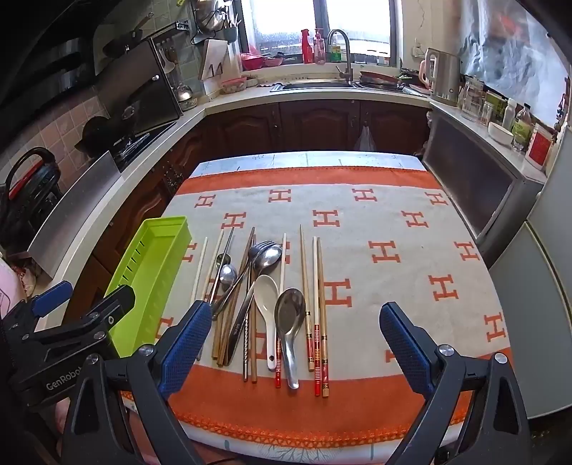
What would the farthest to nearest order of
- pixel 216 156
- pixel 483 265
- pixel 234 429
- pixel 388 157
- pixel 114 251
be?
pixel 216 156 → pixel 388 157 → pixel 114 251 → pixel 483 265 → pixel 234 429

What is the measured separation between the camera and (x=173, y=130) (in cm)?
64.1

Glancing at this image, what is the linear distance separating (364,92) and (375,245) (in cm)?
81.8

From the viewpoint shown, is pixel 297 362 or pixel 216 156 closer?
pixel 297 362

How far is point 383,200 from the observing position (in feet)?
1.36

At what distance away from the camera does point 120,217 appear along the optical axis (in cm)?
42.7

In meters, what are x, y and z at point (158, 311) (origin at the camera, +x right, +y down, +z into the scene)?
(-0.212, 0.102, 0.281)

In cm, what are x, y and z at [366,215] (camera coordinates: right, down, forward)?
(13.1, -5.6, 39.1)

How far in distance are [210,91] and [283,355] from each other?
130.0cm

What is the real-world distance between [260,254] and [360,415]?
265 mm

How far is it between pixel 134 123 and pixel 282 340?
905 millimetres

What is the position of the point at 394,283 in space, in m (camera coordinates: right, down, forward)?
(0.145, 0.056, 0.296)

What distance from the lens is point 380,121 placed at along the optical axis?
866 millimetres

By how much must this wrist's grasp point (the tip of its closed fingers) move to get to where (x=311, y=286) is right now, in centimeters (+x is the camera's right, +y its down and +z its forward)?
(2.1, 2.1, 18.0)

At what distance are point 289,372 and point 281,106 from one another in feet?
3.23

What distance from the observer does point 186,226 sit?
0.36 metres

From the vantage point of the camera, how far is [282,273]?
32.3 cm

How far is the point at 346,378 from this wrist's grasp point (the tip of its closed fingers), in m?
0.16

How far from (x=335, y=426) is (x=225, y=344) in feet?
0.56

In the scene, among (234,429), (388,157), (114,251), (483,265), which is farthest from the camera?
(388,157)

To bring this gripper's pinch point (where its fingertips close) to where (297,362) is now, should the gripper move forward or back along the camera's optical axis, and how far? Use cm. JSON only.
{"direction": "forward", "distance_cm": 11.1}

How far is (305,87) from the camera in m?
0.92

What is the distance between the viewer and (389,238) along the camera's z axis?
35.2cm

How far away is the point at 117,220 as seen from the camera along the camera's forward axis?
0.42 m

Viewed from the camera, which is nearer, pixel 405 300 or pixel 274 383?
pixel 274 383

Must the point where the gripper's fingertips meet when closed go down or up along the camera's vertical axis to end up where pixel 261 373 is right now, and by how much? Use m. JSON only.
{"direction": "down", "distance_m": 0.119}

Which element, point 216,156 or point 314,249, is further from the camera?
point 216,156
